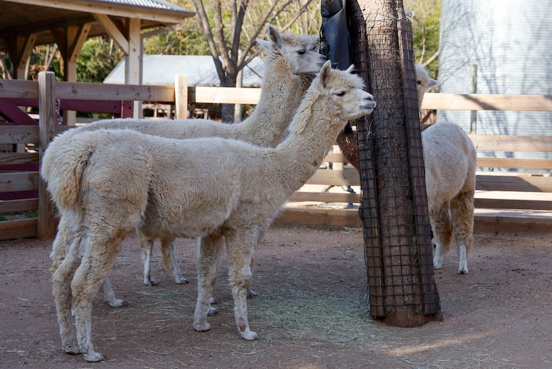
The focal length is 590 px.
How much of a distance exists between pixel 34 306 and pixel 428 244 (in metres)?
3.31

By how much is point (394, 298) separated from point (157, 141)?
7.24 ft

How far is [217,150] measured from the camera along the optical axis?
4266mm

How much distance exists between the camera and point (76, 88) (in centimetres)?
785

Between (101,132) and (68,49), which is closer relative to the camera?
(101,132)

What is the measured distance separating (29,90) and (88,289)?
15.8ft

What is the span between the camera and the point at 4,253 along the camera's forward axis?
7.01 metres

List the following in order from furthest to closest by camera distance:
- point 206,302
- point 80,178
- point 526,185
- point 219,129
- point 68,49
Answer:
point 68,49, point 526,185, point 219,129, point 206,302, point 80,178

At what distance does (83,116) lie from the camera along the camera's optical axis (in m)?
28.1

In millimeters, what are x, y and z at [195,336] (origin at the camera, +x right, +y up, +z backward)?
(-588, -1110, -4359)

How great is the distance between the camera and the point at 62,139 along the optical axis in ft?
12.5

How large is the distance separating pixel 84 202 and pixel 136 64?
30.0 feet

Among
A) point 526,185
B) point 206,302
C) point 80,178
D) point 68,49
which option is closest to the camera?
point 80,178

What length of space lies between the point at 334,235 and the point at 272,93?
3.57m

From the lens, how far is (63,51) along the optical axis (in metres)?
14.1

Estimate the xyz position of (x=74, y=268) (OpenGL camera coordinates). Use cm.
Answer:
(-130, -54, -385)

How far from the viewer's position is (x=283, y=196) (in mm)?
4402

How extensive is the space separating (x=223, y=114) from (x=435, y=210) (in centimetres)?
765

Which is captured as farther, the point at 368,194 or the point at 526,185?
the point at 526,185

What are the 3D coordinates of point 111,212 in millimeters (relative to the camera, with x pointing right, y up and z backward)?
(-1017, -170, -3670)

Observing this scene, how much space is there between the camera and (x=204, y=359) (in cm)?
386

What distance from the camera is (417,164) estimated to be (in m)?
4.79
